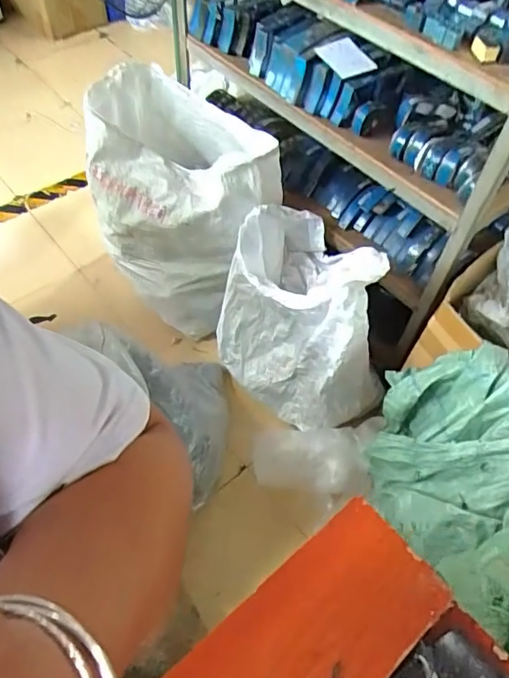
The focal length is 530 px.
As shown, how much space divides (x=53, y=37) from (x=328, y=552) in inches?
98.80

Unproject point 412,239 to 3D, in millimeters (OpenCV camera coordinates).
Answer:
(425, -267, 1420)

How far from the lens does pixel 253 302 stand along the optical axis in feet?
5.015

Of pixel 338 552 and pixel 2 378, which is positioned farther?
pixel 338 552

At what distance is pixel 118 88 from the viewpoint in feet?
4.628

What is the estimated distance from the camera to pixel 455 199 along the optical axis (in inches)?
45.69

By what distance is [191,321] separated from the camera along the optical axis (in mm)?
1753

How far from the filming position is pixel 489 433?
109.1cm

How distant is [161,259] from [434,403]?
0.851m

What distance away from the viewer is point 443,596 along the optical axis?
17.09 inches

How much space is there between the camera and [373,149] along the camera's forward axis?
1.241 m

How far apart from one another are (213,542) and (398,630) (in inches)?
44.01

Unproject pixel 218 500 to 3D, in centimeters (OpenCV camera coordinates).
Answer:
(-10.4, 46.4, 151.0)

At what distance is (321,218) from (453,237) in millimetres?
401

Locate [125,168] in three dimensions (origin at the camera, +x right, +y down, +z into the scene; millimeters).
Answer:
(-353, -464, 1438)

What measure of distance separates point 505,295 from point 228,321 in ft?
2.388

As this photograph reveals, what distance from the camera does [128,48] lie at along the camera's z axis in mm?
2220

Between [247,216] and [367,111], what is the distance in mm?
366

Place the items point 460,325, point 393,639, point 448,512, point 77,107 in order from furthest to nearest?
1. point 77,107
2. point 460,325
3. point 448,512
4. point 393,639

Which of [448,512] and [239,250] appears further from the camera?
[239,250]

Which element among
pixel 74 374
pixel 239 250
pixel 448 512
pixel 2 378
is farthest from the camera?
pixel 239 250

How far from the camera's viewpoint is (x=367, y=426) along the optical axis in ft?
4.930
